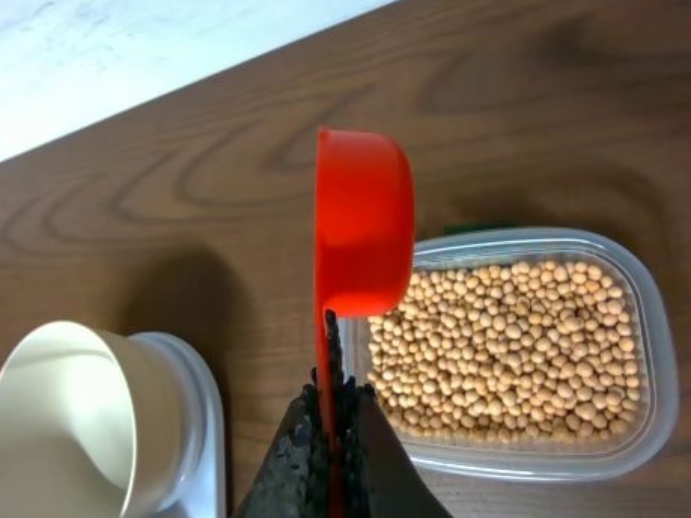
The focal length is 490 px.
Between the spot at (225, 319) and the spot at (146, 365), the greater distance from the camera belongs to the spot at (225, 319).
The camera is separated from the bowl at pixel (54, 426) by 15.7 in.
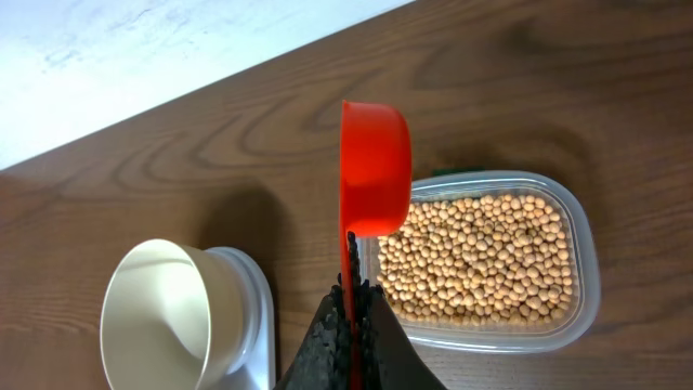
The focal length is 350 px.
Between the scale at pixel (257, 300) and the spot at (46, 251), the greater distance from the camera belongs to the spot at (46, 251).
The camera is separated from the spot at (677, 283) by 9.6 in.
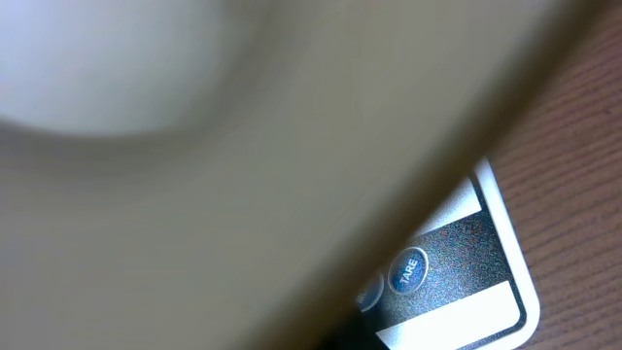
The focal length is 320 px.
The camera is separated from the spot at (562, 54) by 4.3 in.
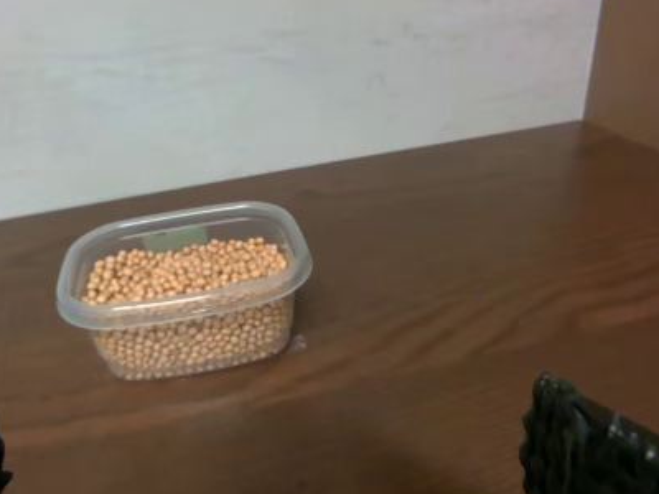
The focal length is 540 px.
The camera is separated from the spot at (577, 150) by 25.1 in.
